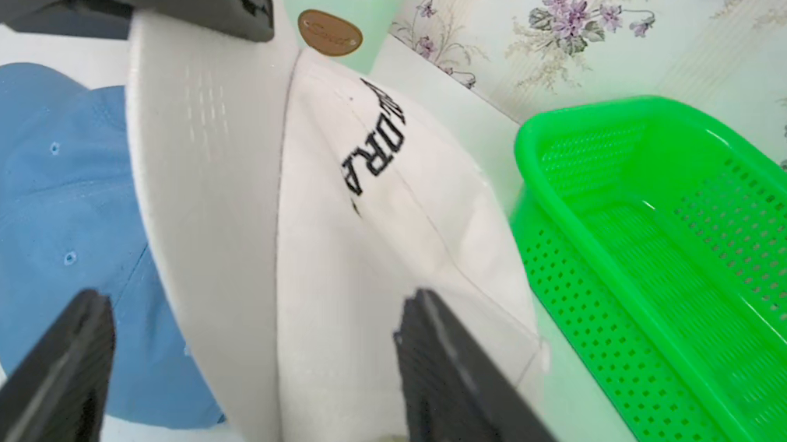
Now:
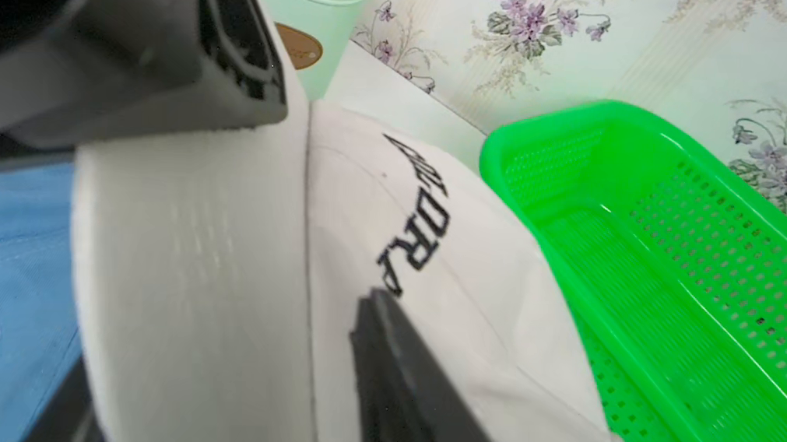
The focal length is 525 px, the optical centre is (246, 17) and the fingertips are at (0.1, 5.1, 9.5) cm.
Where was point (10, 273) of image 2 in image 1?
[83, 208]
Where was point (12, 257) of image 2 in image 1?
[85, 195]
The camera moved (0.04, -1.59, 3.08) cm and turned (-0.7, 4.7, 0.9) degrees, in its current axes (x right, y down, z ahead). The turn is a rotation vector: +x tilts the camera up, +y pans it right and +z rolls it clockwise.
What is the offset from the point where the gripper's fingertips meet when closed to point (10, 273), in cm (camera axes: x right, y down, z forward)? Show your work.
Same point in image 1: (83, 208)
Lens distortion: small
Without the rotation = (83, 208) rotated by (0.7, -4.7, -0.9) degrees = (38, 209)
Parallax in y = 209 - 273 = -64 px
Pixels from centre = 209 - 17 = 192 px
Depth = (focal length · move down - pixels from centre · move ahead) / parallax = (525 · (-1.59) - 192 · 3.08) / (-64) = (-834.75 - 591.36) / (-64) = -1426.11 / (-64) = 22.3 cm
Right of the camera ≈ -10.1 cm
Down from the camera ≈ 10.2 cm
Offset = (right, down, depth) - fingertips = (-10.1, 10.2, 22.3) - (0.1, 5.1, 9.5) = (-10.2, 5.1, 12.8) cm
If I closed now, would that point be between the fingertips? no
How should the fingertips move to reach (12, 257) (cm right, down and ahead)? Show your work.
Same point in image 1: (85, 195)
Lens distortion: small
Without the rotation = (85, 195) rotated by (0.7, -4.7, -0.9) degrees = (40, 196)
Parallax in y = 196 - 257 = -61 px
Pixels from centre = 196 - 17 = 179 px
Depth = (focal length · move down - pixels from centre · move ahead) / parallax = (525 · (-1.59) - 179 · 3.08) / (-61) = (-834.75 - 551.32) / (-61) = -1386.07 / (-61) = 22.7 cm
Right of the camera ≈ -10.2 cm
Down from the camera ≈ 9.8 cm
Offset = (right, down, depth) - fingertips = (-10.2, 9.8, 22.7) - (0.1, 5.1, 9.5) = (-10.3, 4.7, 13.2) cm
If I closed now, would that point be between the fingertips? no
